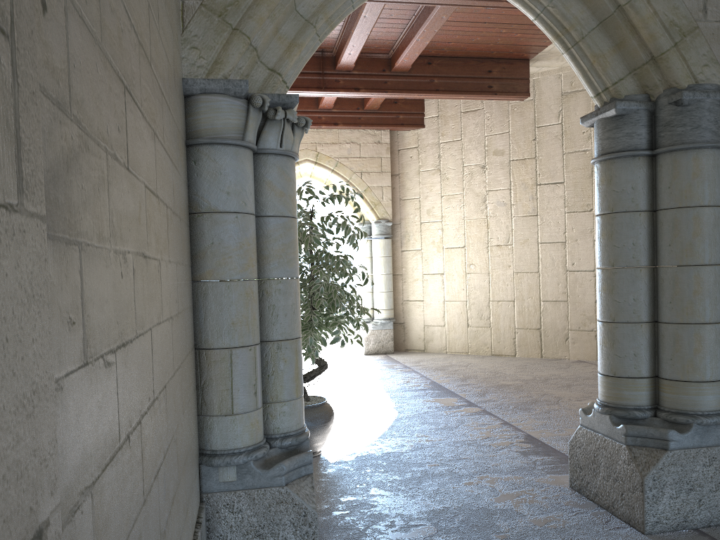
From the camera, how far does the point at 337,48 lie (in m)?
6.14

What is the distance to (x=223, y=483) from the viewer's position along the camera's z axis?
2146mm

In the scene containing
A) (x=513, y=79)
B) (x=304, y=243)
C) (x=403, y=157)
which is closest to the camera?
(x=304, y=243)

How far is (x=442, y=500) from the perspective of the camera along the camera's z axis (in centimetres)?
290

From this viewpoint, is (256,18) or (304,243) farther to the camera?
(304,243)

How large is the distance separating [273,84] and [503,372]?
4.79 meters

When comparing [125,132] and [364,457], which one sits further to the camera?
[364,457]

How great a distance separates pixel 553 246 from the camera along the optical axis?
285 inches

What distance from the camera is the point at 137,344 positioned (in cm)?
103

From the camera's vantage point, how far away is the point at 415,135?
8.18 meters

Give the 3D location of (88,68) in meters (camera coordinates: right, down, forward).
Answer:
(-0.33, -0.28, 0.76)

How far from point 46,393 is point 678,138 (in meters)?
2.57

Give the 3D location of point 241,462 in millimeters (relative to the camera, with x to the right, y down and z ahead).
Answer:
(-408, 562, 2142)

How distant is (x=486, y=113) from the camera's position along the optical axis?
7.61 metres

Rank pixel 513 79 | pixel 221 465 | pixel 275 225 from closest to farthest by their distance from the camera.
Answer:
pixel 221 465 < pixel 275 225 < pixel 513 79

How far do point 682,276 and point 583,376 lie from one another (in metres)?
3.78

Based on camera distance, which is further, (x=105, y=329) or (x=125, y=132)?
(x=125, y=132)

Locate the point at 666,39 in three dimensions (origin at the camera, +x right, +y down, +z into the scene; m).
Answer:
(1.20, -1.01, 2.43)

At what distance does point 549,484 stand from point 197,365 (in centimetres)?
188

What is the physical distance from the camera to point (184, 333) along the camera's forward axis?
1.82 m

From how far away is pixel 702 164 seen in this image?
8.03 feet

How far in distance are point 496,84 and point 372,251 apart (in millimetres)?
2653

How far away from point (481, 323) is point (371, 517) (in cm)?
532
